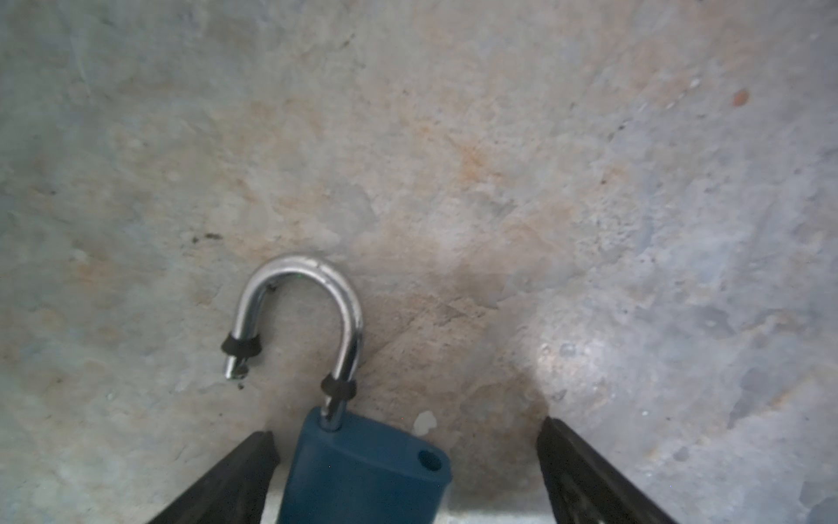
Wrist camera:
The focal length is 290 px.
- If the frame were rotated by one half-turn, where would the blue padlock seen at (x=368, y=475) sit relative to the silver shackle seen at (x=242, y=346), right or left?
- left
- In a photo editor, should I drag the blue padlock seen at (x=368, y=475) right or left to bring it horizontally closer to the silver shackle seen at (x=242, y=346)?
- left
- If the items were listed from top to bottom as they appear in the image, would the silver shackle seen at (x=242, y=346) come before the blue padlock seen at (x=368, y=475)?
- yes
